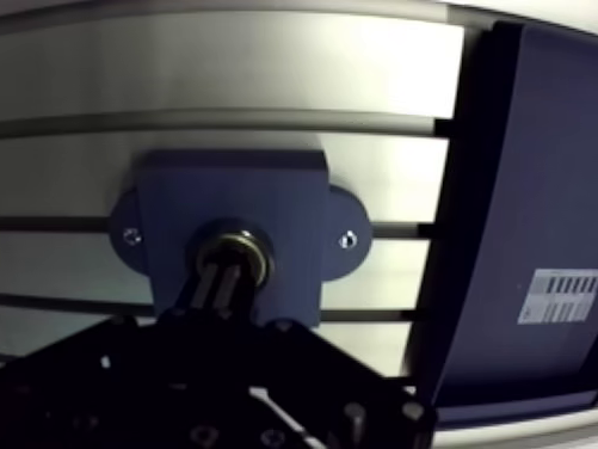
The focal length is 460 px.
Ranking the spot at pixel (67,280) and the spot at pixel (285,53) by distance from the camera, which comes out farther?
spot at pixel (67,280)
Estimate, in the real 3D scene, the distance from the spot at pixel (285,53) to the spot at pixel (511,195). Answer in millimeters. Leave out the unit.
118
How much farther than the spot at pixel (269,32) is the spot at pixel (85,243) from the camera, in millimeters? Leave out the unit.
41
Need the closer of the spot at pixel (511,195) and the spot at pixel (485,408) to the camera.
spot at pixel (511,195)
